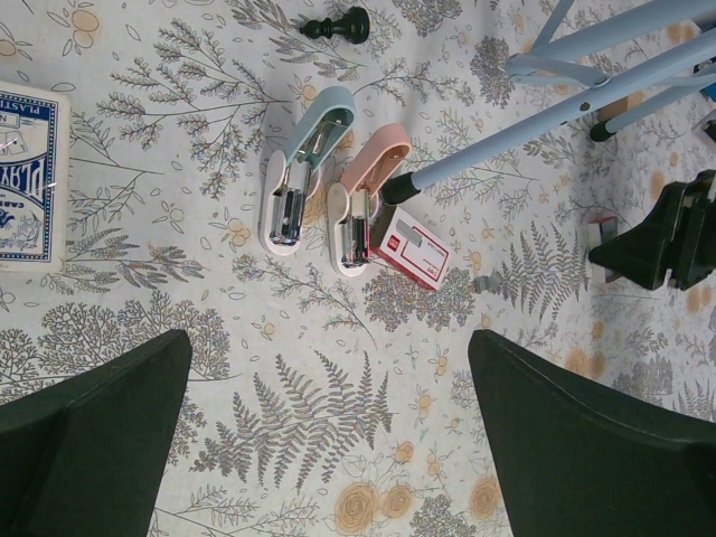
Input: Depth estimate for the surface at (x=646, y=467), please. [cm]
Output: 6.7 cm
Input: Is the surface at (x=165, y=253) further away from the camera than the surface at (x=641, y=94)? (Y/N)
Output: N
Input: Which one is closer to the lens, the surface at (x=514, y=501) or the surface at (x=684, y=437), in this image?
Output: the surface at (x=684, y=437)
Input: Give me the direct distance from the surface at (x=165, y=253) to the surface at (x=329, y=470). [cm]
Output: 19.5 cm
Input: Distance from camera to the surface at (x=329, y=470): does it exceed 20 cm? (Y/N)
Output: Y
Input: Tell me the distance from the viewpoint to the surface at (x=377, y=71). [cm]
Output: 36.4 cm
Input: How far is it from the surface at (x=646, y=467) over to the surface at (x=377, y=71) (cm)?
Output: 34.6 cm
